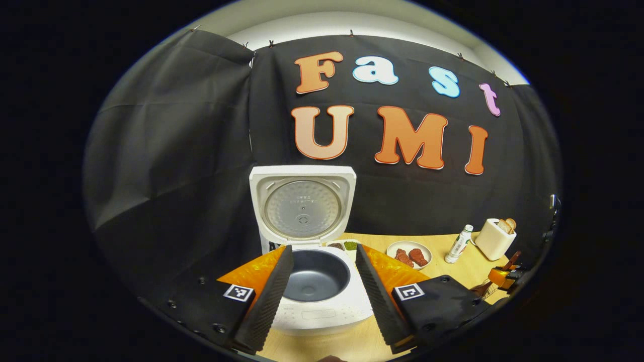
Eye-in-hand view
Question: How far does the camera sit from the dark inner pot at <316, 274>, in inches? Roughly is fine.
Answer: 17 inches.

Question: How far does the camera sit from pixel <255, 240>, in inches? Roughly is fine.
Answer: 40 inches.

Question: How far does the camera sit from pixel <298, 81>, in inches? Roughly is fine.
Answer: 28 inches.

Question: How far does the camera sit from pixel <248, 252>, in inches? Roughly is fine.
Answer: 36 inches.

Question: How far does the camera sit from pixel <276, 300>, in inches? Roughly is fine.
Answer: 3 inches.

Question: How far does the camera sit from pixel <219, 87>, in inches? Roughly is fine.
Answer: 22 inches.

